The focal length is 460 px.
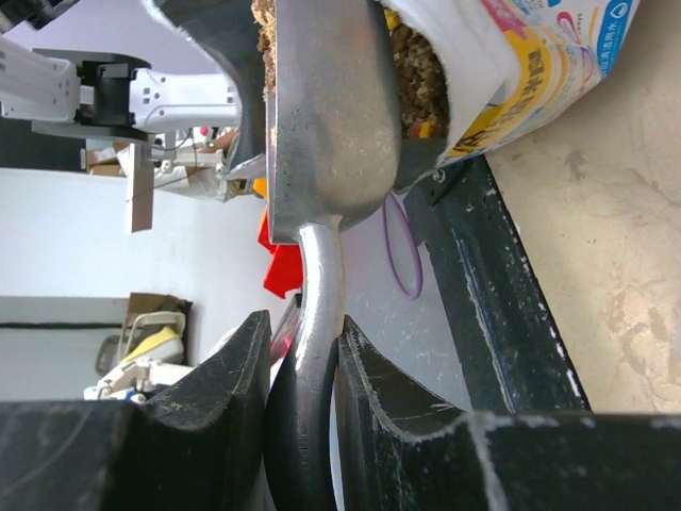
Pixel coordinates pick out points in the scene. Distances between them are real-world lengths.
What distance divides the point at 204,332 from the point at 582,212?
2.437 metres

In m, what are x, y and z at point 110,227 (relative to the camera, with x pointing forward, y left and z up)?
(2.667, 1.382, 0.169)

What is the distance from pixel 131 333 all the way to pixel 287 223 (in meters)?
2.606

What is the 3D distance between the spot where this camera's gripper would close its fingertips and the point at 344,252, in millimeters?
561

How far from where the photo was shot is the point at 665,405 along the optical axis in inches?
10.48

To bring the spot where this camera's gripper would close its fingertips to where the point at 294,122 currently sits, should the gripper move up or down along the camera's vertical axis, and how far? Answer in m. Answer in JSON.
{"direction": "up", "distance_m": 0.062}

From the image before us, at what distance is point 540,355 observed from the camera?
0.349m

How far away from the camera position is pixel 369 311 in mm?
618

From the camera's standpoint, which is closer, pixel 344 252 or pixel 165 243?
pixel 344 252

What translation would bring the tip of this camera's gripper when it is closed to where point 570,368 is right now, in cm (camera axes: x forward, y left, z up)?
(17.7, -16.9, -4.9)

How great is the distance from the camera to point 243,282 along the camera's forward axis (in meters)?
2.672

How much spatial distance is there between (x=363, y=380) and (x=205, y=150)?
170.3 centimetres

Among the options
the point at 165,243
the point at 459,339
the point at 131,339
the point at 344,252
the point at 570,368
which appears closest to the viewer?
the point at 570,368

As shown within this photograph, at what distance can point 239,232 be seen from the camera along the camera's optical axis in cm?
286.0

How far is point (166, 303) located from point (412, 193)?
2297mm

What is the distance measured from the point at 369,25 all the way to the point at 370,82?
1.7cm

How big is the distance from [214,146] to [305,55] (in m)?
1.629

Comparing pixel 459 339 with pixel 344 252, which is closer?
pixel 459 339

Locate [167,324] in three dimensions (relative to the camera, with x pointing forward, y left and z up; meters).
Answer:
(2.455, 0.948, -0.375)

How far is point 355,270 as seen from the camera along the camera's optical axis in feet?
2.180

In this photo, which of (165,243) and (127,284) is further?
(165,243)

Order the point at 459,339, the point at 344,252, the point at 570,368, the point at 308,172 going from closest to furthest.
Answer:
the point at 308,172
the point at 570,368
the point at 459,339
the point at 344,252

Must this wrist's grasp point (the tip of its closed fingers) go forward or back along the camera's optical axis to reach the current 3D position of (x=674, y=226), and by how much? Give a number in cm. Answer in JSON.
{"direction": "forward", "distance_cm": 12.0}

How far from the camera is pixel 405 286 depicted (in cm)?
53.0

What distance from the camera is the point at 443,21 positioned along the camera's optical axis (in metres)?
0.156

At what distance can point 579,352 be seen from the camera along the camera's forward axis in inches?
12.61

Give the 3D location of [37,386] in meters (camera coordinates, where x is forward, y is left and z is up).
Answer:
(2.409, 1.675, -0.727)
